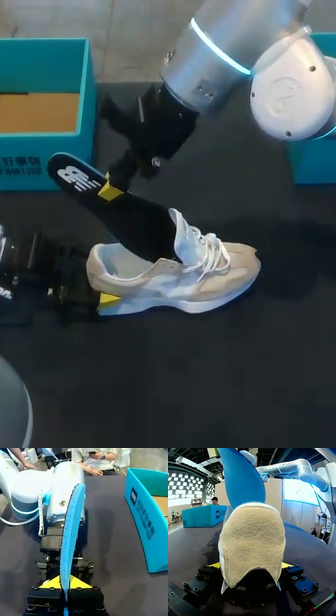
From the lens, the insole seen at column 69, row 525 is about 8 cm away.
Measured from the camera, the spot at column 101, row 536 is 38 cm away.
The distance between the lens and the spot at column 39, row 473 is 27 cm.
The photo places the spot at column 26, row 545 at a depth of 38 cm.
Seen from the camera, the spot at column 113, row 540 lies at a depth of 37 cm.
